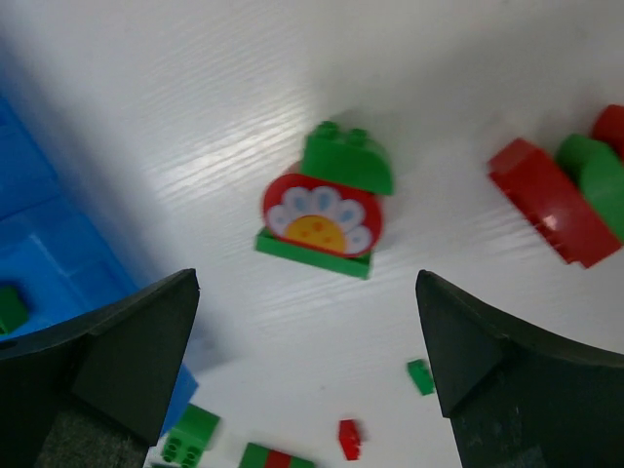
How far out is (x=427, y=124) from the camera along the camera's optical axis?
20.0cm

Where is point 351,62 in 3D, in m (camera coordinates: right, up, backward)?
(0.016, 0.086, -0.194)

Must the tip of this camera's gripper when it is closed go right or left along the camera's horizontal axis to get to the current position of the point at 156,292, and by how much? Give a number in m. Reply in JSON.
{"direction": "left", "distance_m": 0.045}

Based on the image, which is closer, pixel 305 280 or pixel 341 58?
pixel 341 58

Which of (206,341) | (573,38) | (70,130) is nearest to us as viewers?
(573,38)

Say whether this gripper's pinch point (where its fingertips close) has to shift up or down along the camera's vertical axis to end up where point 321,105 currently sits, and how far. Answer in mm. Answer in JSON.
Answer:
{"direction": "up", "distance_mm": 86}

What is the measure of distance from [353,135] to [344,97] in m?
0.027

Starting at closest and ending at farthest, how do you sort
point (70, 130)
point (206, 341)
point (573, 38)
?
point (573, 38) < point (70, 130) < point (206, 341)

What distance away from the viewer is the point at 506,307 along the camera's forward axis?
0.232 metres

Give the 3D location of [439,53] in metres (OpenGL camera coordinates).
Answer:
(0.058, 0.087, -0.187)

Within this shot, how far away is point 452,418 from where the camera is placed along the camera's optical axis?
0.358ft

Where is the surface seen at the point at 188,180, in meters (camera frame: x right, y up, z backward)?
(-0.081, 0.031, -0.234)

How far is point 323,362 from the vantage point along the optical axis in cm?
27.0

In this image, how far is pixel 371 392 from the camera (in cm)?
27.3

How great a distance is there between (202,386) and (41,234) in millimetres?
164

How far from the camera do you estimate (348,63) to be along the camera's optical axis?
0.639 ft

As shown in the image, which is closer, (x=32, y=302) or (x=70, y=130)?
(x=70, y=130)

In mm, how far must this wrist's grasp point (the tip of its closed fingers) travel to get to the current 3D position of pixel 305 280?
99

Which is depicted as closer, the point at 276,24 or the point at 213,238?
the point at 276,24

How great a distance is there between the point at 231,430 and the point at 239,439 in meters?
0.011

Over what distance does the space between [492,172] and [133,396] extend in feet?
0.604

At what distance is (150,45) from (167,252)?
12.6cm

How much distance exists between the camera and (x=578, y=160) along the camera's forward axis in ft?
0.568

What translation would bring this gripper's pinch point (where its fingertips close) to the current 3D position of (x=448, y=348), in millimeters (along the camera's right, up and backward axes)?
(44, -16, 36)

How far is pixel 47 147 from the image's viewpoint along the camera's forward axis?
0.240 meters

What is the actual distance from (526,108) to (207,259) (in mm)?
206

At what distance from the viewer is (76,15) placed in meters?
0.207
